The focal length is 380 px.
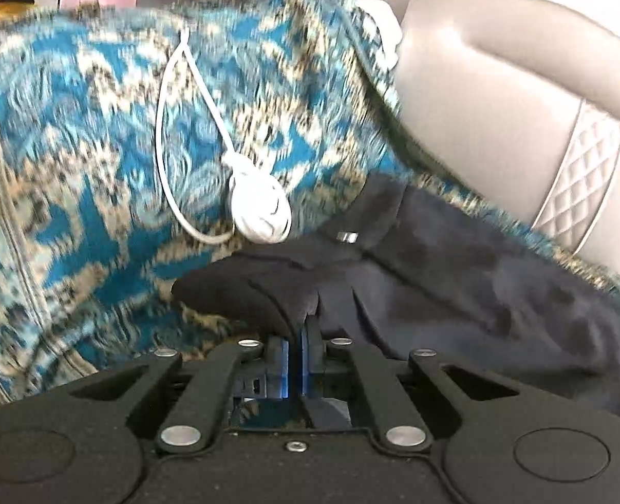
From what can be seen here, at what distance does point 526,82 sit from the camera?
1.582 ft

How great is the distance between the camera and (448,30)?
532 millimetres

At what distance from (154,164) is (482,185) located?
0.450 meters

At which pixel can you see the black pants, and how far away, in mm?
(476,279), 313 mm

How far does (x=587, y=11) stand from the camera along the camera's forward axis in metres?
0.402

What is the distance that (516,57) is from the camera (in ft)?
1.616

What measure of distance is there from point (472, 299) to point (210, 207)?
0.228 metres

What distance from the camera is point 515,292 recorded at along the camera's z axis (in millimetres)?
333

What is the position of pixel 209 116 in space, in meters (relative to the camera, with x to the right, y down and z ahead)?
(-0.085, -0.115, 0.307)

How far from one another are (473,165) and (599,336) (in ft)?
1.009

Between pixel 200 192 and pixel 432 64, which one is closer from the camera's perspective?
pixel 200 192

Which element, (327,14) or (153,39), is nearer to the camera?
(153,39)

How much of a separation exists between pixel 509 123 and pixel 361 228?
32.4 centimetres

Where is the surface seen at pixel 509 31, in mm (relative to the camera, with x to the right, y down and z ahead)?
(324, -346, 481)

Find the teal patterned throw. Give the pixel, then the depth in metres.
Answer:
[81, 174], 0.220 metres

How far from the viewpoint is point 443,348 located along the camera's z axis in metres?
0.250

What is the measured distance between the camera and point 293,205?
0.396 meters

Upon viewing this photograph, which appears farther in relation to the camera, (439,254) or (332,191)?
(332,191)

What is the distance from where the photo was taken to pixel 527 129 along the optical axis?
0.478 m
